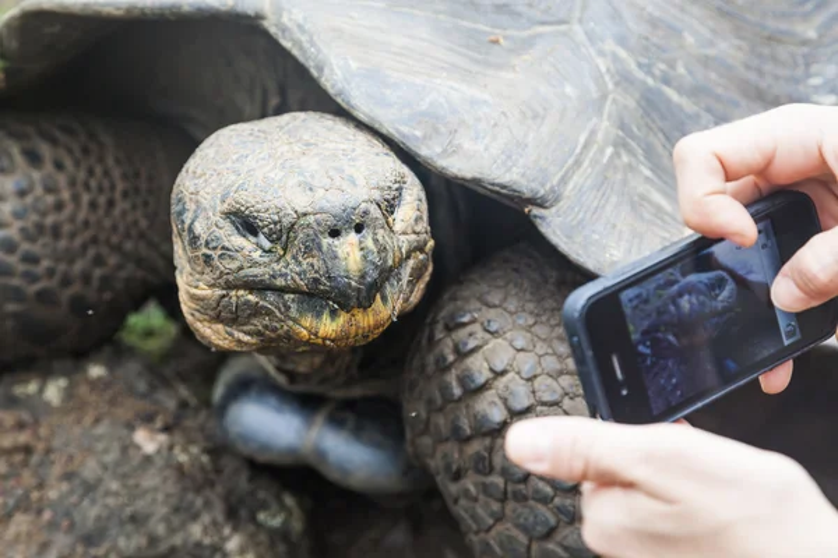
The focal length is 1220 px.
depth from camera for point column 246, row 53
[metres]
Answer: 0.783 m
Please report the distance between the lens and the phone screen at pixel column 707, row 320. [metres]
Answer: 0.533 m
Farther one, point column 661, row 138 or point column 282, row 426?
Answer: point column 282, row 426
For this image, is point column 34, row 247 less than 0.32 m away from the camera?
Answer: nope
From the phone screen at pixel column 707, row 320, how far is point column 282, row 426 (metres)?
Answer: 0.343 m
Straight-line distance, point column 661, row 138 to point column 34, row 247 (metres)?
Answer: 0.398 m
